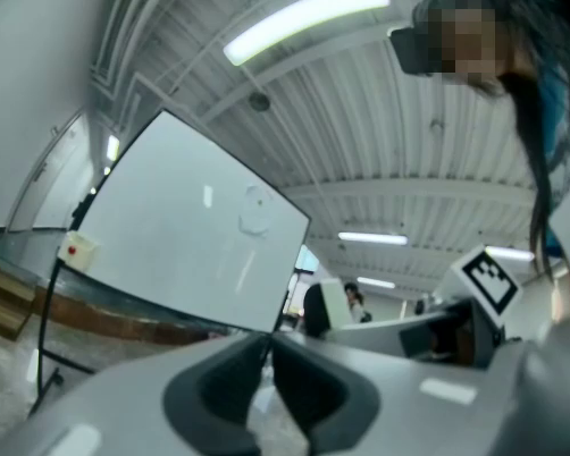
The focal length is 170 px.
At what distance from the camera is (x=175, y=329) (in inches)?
62.49

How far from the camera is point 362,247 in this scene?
3979 millimetres

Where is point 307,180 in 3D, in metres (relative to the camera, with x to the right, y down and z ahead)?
(0.367, -0.776, 2.808)

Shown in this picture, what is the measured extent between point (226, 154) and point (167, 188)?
1.292ft

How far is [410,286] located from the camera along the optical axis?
400.2 centimetres

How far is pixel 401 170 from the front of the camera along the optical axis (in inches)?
78.38

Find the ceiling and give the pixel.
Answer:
(422, 118)

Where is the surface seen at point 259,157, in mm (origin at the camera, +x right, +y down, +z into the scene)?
(-383, -1121, 2602)

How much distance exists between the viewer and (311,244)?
4299 millimetres

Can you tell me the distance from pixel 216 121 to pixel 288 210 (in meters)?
1.883

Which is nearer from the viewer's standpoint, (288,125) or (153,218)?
(153,218)

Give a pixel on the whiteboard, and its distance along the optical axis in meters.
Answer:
(191,230), 0.759 meters

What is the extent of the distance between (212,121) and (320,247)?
12.282 ft

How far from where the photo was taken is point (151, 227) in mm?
636

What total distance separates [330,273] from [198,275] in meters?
4.074

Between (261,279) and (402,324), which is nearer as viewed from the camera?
(402,324)

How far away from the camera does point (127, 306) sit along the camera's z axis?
1.383m

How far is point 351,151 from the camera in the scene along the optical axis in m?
2.049

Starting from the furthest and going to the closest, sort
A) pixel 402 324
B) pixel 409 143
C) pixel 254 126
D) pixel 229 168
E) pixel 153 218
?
pixel 254 126 > pixel 409 143 > pixel 229 168 > pixel 153 218 > pixel 402 324
